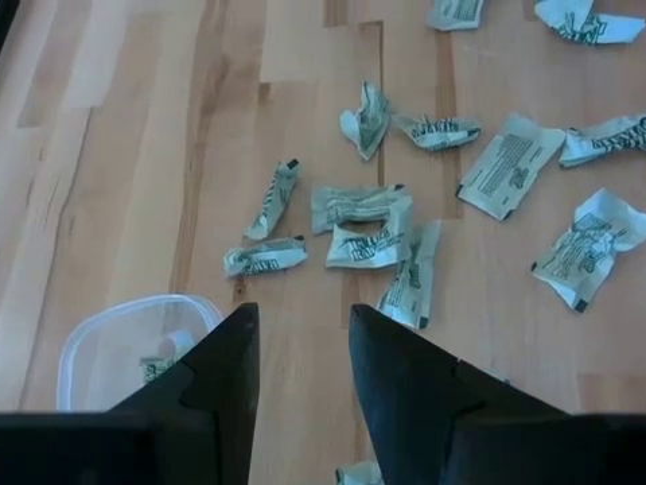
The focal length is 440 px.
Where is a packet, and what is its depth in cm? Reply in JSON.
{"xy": [610, 228], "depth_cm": 20.6}
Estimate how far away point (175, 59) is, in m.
0.348
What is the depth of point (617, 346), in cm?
20.2
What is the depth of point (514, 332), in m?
0.215
